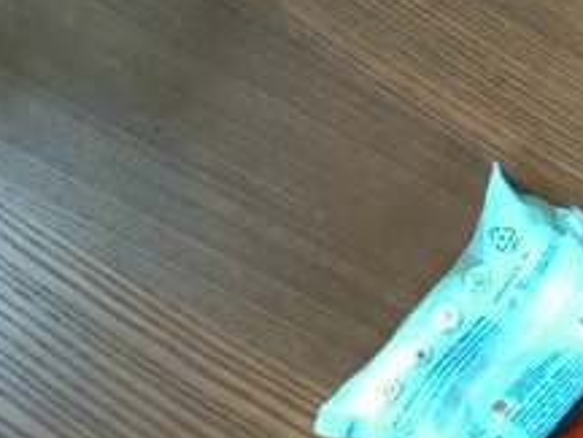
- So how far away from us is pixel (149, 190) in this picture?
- Around 0.356 m.
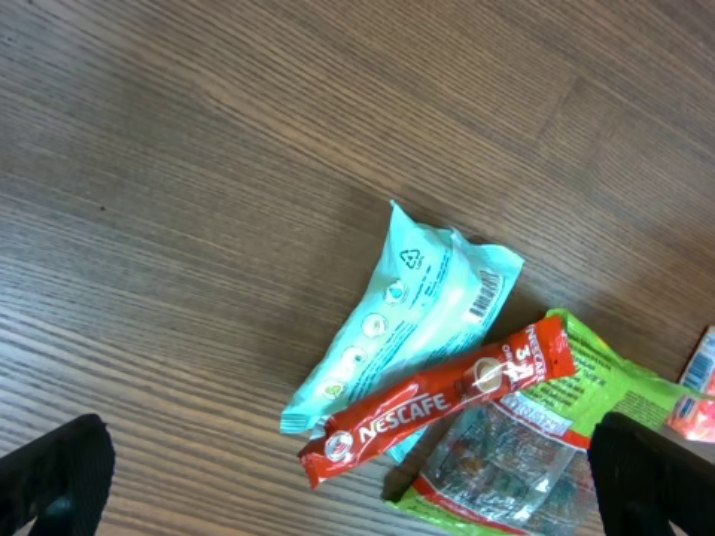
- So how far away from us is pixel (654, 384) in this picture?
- Around 0.294 m.
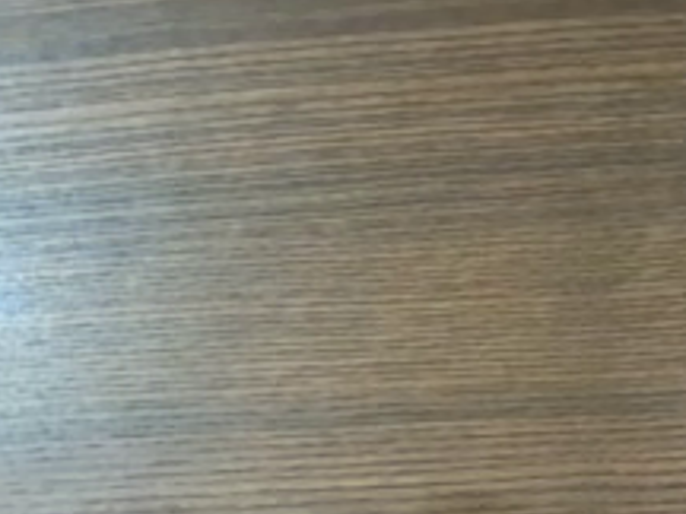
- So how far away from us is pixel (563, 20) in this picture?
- Around 0.254 m.
